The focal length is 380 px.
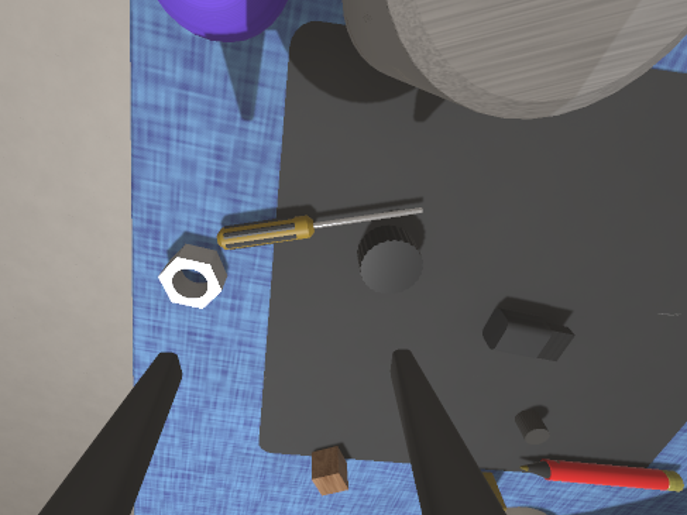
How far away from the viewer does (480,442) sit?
0.327 metres

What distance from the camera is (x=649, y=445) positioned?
339 millimetres

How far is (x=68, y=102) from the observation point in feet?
2.418

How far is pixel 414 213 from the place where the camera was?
0.214 meters

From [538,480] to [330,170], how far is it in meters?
0.342

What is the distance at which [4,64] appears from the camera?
695 millimetres

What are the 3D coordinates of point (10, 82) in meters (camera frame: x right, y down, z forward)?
(-0.665, -0.349, 0.711)

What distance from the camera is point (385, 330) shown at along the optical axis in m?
0.264

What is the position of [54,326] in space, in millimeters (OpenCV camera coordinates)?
(-800, 190, 1004)

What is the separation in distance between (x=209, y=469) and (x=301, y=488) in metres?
0.085

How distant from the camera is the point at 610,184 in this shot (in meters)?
0.222

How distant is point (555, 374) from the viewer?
0.293 meters

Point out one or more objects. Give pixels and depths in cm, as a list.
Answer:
- plug [525,335]: 24.6 cm
- screwdriver [288,229]: 20.8 cm
- cap [532,426]: 29.8 cm
- marker [605,474]: 33.6 cm
- block [329,470]: 30.5 cm
- can [533,0]: 7.0 cm
